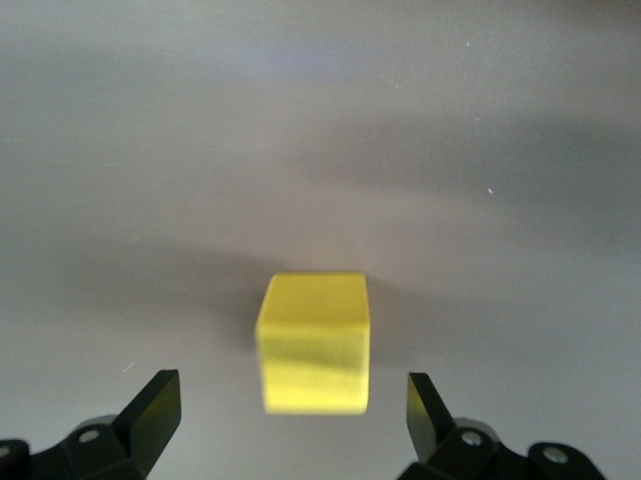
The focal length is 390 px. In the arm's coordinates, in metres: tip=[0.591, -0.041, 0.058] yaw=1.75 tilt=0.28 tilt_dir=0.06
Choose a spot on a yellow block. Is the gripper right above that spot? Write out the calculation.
Yellow block: at (312, 342)
Going straight down, the gripper lands at: (299, 368)
Offset right in the image ≈ 0.006 m
Offset up in the image ≈ 0.013 m
Image right, in the arm's axes = (cos(yaw), sin(yaw)) = (cos(1.75), sin(1.75)) = (-0.178, 0.984)
Image up, in the arm's axes = (-sin(yaw), cos(yaw)) = (-0.984, -0.178)
Move = offset right × image right + offset up × image up = 0.006 × (-0.178, 0.984) + 0.013 × (-0.984, -0.178) = (-0.014, 0.004) m
Goal = tip + move = (0.591, -0.041) + (-0.014, 0.004) = (0.577, -0.037) m
Distance to move = √((-0.014)² + 0.004²) = 0.015 m
Lined up (within 0.02 m)? 0.015 < 0.02, so yes
